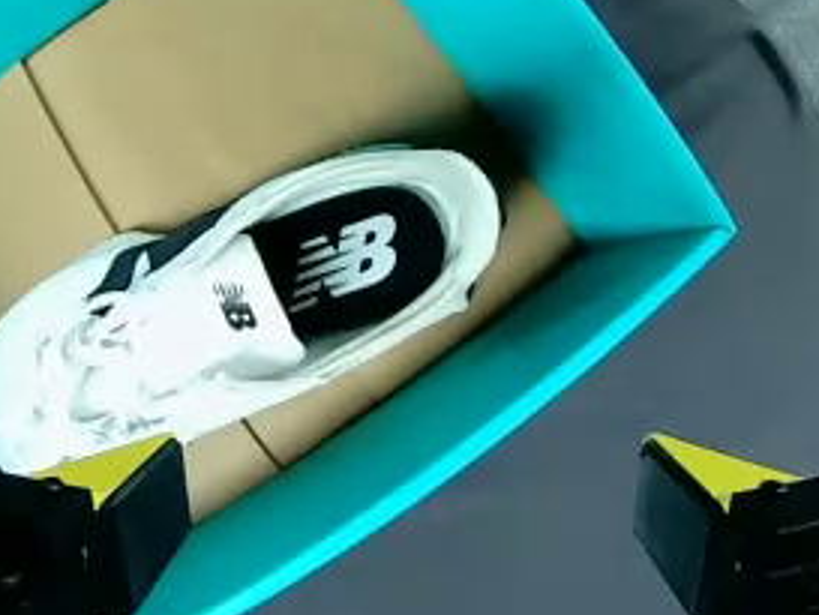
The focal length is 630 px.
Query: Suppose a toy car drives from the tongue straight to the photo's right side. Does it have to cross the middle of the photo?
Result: Yes.
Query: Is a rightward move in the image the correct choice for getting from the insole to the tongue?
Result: No.
